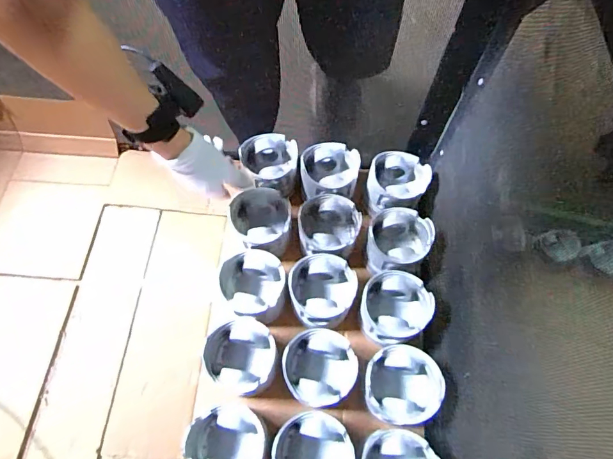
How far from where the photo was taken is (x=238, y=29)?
2.064 ft

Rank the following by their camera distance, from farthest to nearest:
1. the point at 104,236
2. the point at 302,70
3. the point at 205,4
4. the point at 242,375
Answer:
the point at 302,70 → the point at 104,236 → the point at 205,4 → the point at 242,375

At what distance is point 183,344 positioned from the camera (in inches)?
23.42

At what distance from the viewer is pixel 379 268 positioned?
1.969 ft

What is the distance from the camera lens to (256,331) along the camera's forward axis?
531mm

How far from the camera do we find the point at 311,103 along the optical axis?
2.562 feet

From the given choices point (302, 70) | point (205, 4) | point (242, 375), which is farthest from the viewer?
point (302, 70)

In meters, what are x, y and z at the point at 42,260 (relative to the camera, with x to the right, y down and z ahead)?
(-0.430, 0.051, 0.657)

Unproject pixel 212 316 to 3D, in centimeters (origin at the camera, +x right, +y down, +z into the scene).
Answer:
(-14.4, 13.3, 61.4)

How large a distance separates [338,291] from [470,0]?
1.324 feet

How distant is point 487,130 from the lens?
0.497 m

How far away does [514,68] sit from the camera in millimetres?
433

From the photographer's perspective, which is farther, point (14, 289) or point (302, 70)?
point (302, 70)

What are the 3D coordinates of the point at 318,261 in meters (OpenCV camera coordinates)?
(0.018, 0.046, 0.573)

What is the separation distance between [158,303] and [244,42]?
438 millimetres

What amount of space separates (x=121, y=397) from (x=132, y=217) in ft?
0.914

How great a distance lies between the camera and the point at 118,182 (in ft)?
2.334

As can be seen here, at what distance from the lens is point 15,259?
2.128 feet

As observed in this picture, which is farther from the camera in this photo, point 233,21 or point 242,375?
point 233,21

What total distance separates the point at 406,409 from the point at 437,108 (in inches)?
16.37

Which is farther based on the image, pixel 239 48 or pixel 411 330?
pixel 239 48

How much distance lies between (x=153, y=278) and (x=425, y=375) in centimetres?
42.8

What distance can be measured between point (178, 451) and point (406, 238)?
1.445 ft
